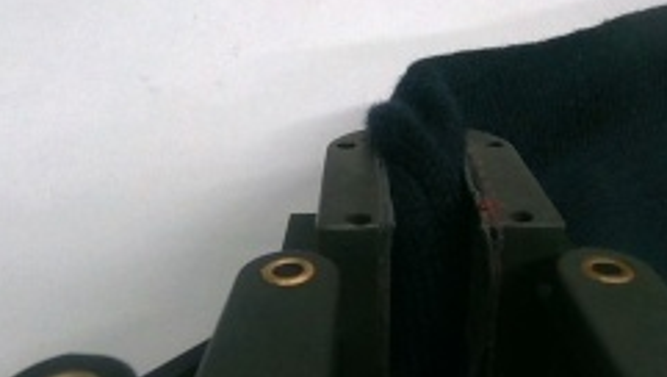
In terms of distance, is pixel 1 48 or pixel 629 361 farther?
pixel 1 48

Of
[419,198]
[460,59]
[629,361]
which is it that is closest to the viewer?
[629,361]

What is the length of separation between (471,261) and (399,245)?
0.037 feet

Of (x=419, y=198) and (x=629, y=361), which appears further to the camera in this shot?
(x=419, y=198)

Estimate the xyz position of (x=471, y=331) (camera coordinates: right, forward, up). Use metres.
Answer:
(0.021, 0.089, -0.022)

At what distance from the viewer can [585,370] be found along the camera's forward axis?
6.4 cm

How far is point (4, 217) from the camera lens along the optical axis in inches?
4.33

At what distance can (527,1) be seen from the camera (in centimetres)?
17.5

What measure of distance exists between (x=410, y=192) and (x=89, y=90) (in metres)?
0.073

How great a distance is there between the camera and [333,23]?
0.154 m

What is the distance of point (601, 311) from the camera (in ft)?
0.215

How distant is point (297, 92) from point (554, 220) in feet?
0.241

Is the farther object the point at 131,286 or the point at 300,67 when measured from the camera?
the point at 300,67

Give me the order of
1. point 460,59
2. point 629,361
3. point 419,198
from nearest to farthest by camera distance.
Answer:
1. point 629,361
2. point 419,198
3. point 460,59

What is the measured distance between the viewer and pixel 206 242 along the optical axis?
0.114 meters

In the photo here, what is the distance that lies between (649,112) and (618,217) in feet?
0.112

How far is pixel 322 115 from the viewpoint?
0.136m

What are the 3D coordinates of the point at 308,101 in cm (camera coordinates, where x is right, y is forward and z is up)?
(-0.5, 13.8, 1.9)

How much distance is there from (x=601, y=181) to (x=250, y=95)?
0.078 m

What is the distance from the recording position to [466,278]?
0.305 feet

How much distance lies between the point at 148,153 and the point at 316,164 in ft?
0.110

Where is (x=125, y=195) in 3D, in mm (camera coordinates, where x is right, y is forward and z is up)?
(-39, 116, -1)

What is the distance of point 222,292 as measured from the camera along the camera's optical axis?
10.9 cm
